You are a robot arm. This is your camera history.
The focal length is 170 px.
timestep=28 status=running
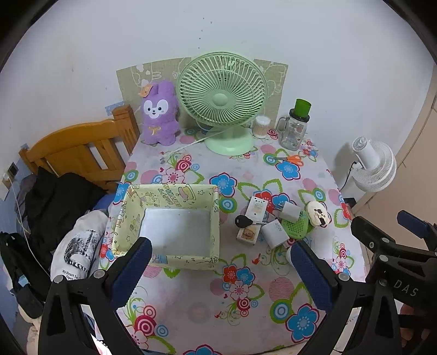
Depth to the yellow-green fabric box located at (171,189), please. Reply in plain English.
The yellow-green fabric box located at (171,189) is at a depth of 34.5 centimeters.
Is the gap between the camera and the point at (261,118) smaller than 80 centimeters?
Yes.
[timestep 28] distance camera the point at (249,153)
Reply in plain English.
From where the picture was taken, the point at (249,153) is about 54.6 centimeters away.
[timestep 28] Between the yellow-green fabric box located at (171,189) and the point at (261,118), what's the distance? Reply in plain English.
The distance from the yellow-green fabric box located at (171,189) to the point at (261,118) is 42.5 centimeters.
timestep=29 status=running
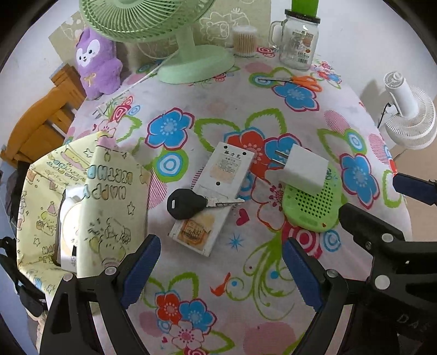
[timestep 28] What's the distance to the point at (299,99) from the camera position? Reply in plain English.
Along the camera's viewing axis, the point at (299,99) is 44.6 centimeters out.
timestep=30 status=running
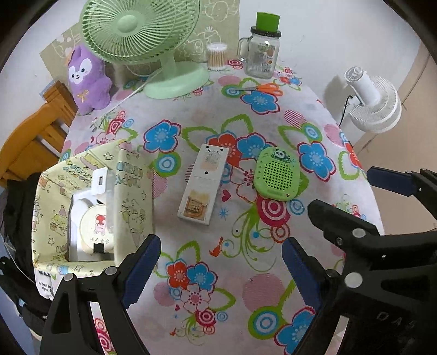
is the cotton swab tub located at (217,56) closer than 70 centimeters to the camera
Yes.
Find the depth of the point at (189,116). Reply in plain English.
The point at (189,116) appears at a camera distance of 30.8 centimeters.
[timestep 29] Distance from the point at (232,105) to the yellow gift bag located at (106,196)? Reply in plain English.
Measured point to point, the yellow gift bag located at (106,196) and the point at (232,105) are 21.5 centimeters apart.
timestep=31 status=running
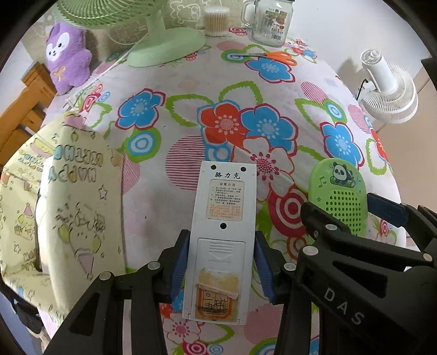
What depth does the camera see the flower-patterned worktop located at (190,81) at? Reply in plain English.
The distance from the camera to the flower-patterned worktop located at (190,81) is 21.0 centimeters.
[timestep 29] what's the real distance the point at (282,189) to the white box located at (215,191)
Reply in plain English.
The point at (282,189) and the white box located at (215,191) sit about 7.9 centimeters from each other.
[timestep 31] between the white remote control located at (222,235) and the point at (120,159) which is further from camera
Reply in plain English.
Between the point at (120,159) and the white remote control located at (222,235), the one that lies farther from the camera is the point at (120,159).
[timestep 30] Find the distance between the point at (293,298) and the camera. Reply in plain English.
The range from the camera to the point at (293,298) is 18.8 centimeters.
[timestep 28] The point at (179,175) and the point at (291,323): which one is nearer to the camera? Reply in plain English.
Weighing the point at (179,175) against the point at (291,323) for camera distance, the nearer is the point at (291,323).
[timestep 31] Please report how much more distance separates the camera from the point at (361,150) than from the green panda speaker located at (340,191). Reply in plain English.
Relative to the camera, the point at (361,150) is deeper than the green panda speaker located at (340,191) by 6.2 centimeters.
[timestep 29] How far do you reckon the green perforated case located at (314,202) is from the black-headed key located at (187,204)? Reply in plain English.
The straight-line distance between the green perforated case located at (314,202) and the black-headed key located at (187,204) is 13.6 centimeters.
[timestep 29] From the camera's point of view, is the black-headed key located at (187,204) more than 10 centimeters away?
Yes.
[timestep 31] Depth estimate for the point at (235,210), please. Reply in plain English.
The point at (235,210) lies at roughly 11.5 centimeters from the camera.
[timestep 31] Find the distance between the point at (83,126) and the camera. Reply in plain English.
The distance from the camera to the point at (83,126) comes out to 9.5 centimeters.
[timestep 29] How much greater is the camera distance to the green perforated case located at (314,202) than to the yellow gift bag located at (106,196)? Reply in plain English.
Relative to the camera, the green perforated case located at (314,202) is deeper than the yellow gift bag located at (106,196) by 5.3 centimeters.
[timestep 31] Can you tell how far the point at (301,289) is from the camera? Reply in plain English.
The point at (301,289) appears at a camera distance of 5.9 centimeters.
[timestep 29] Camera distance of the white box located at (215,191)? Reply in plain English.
Relative to the camera, the white box located at (215,191) sits at a depth of 16.9 centimeters.
